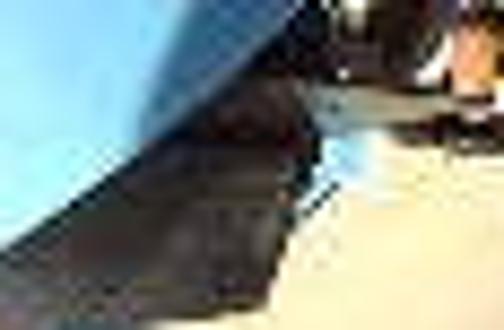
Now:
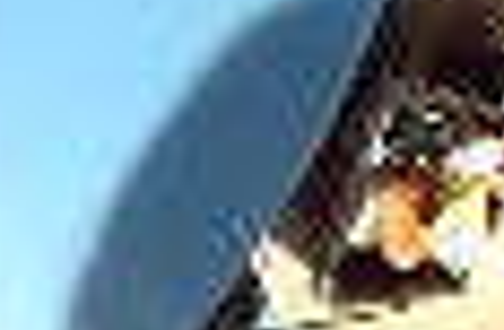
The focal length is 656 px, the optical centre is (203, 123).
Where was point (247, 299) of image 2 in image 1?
[325, 88]
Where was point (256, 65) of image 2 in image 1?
out of view
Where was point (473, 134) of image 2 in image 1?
out of view
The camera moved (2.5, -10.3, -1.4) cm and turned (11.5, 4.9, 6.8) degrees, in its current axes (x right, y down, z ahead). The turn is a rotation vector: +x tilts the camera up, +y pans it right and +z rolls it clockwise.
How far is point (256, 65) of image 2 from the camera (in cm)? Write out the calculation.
Match in image 1: out of view, so can't triangulate
Depth by eye ≈ 26.3 cm
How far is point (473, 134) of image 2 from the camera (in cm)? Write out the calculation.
Match in image 1: out of view, so can't triangulate
Depth by eye ≈ 115.0 cm
